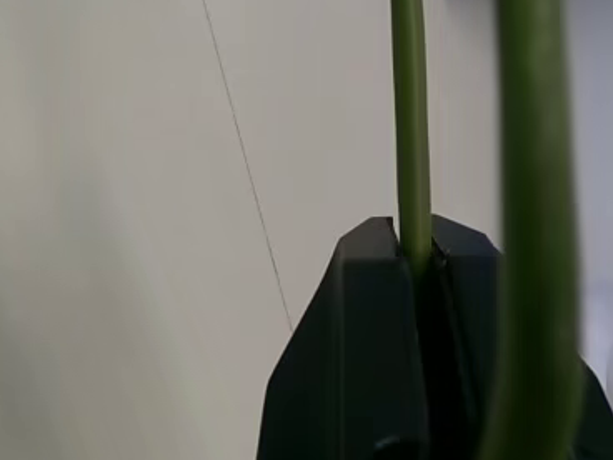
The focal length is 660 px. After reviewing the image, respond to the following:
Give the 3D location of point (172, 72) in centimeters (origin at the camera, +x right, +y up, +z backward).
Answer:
(-4.1, 4.9, -20.2)

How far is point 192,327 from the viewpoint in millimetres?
205

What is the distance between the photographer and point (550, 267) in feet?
0.223

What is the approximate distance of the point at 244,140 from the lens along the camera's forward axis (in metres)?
0.232

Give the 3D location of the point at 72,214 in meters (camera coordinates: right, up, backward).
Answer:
(-0.059, 0.004, -0.168)

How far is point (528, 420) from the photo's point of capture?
0.063m

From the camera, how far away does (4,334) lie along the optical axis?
15.2cm

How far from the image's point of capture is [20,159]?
156 mm

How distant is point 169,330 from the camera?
0.196m

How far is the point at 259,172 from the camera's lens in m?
0.239

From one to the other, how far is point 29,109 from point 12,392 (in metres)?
0.066

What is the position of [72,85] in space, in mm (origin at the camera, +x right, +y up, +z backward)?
(-60, 37, -169)

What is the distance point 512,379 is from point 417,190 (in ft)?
0.089

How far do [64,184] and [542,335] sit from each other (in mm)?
133

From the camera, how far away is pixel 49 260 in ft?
0.533

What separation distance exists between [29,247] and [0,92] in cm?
3.7
